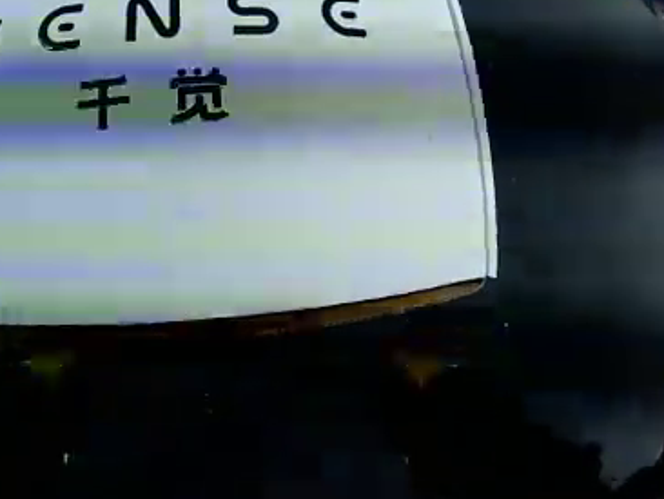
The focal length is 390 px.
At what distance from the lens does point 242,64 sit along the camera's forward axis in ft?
0.266

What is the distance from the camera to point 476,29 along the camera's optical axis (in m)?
0.161

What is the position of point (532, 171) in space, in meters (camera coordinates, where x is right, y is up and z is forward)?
(0.105, 0.036, 0.175)

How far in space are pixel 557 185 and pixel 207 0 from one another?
0.191 meters

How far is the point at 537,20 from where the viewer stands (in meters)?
0.181

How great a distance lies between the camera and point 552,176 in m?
0.182

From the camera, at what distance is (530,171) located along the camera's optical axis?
17.5 centimetres

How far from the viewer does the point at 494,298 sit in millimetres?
165

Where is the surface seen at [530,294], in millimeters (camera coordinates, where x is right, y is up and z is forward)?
(103, -25, 177)

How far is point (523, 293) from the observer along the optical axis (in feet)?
0.574

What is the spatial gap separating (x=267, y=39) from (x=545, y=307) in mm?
185

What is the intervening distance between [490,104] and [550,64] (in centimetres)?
7.0

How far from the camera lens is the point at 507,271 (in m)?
0.169

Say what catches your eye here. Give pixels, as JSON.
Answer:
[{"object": "box lid", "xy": [178, 200]}]
